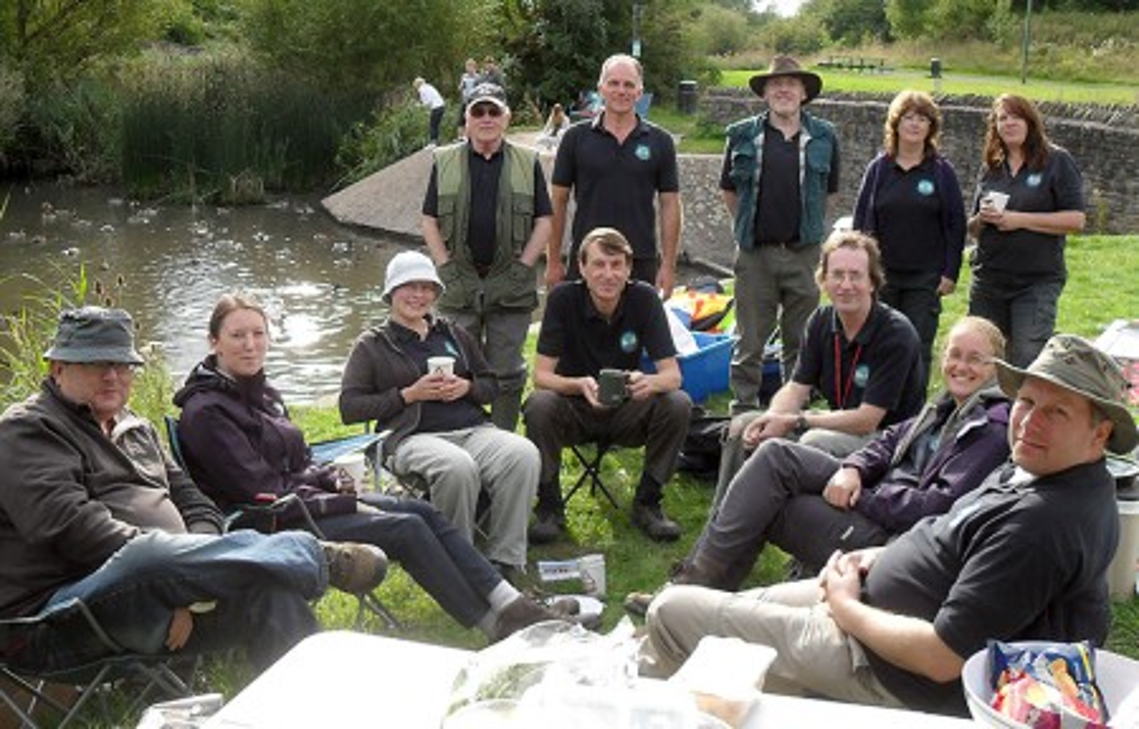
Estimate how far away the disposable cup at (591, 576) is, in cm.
455.9
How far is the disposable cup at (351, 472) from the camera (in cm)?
448.4
